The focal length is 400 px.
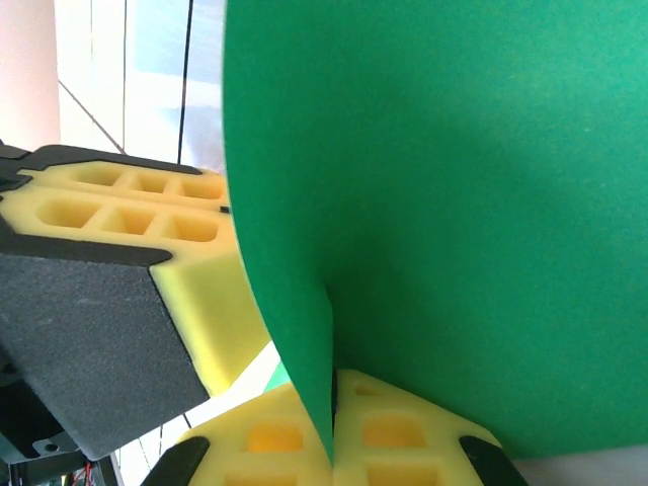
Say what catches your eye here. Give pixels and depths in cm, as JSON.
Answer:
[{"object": "paper sheet", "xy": [456, 203], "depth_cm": 6.4}]

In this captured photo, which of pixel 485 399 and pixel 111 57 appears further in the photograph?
pixel 111 57

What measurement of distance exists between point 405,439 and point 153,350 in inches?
1.94

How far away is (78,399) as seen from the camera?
0.260 feet

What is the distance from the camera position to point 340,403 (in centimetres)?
7.4

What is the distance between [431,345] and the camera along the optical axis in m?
0.073

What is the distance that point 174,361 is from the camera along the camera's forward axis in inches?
3.07

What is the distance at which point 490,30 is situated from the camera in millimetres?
54

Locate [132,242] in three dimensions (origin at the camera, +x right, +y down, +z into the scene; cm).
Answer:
(-3.5, -0.1, 7.3)

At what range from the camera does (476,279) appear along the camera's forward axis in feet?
0.211

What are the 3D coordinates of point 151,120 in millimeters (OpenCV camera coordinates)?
(-88, -65, 204)

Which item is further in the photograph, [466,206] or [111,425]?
[111,425]

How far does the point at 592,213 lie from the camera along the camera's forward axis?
0.052 m

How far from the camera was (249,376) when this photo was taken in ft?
0.469

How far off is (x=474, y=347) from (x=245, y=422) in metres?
0.041

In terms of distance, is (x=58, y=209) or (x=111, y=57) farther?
(x=111, y=57)

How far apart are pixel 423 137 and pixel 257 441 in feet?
0.192

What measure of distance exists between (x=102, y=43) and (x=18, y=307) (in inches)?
10.72
